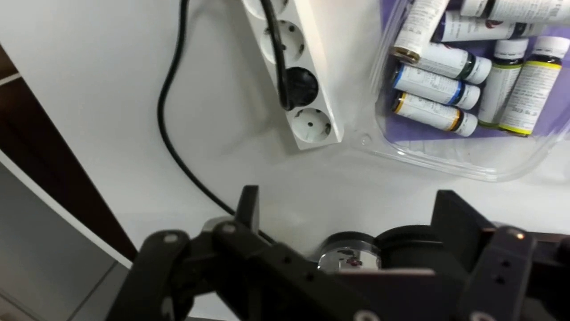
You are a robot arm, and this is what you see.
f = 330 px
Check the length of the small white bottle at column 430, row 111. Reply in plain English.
It's about 7.7 centimeters long.

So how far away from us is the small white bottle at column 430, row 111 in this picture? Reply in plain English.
Maybe 30.4 centimeters.

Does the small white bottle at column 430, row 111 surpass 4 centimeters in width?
no

